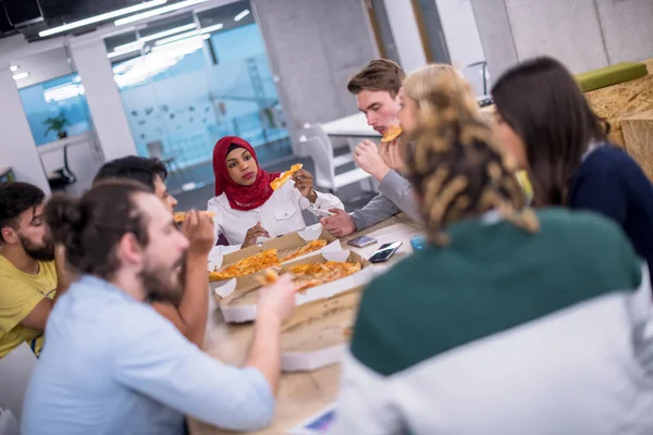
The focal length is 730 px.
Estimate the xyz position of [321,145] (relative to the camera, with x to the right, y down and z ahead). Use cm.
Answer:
(-4, -61, 616)

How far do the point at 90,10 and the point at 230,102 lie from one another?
4.84 m

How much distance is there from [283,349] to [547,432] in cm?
91

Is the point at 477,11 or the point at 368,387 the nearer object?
the point at 368,387

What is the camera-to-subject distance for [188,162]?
13.6 metres

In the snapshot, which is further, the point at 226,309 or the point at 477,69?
the point at 477,69

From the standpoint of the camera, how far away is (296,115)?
13.2 m

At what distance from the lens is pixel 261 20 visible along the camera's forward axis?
13.1 m

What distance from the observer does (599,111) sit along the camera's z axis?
419 centimetres

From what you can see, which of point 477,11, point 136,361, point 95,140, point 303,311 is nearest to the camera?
point 136,361

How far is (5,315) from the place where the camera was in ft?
9.15

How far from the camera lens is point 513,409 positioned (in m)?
0.99

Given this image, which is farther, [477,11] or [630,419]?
[477,11]

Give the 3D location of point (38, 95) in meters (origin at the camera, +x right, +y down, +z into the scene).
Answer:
(-5.17, -2.20, 13.10)

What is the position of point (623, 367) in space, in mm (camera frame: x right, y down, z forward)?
(425, 214, 1044)

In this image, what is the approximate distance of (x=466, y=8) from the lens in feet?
30.2

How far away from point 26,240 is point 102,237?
155cm

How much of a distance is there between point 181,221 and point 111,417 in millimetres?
1107

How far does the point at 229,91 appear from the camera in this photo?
13484mm

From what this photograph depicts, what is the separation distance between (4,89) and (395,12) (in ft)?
22.0

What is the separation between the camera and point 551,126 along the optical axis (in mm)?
1540

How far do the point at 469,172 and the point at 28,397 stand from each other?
48.6 inches

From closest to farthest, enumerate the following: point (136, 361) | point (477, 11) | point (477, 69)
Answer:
1. point (136, 361)
2. point (477, 11)
3. point (477, 69)
